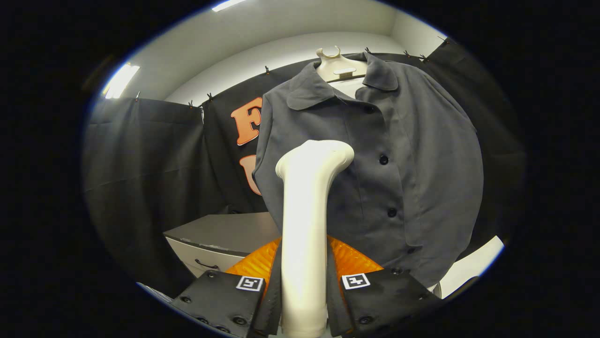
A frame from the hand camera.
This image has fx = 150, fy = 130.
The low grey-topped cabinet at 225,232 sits 16 inches from the camera.
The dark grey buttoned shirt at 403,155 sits 8 inches from the camera.
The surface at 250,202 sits 42 inches from the camera.
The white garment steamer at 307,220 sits 4 inches from the camera.
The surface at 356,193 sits 9 inches from the camera.
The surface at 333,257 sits 4 inches from the camera.
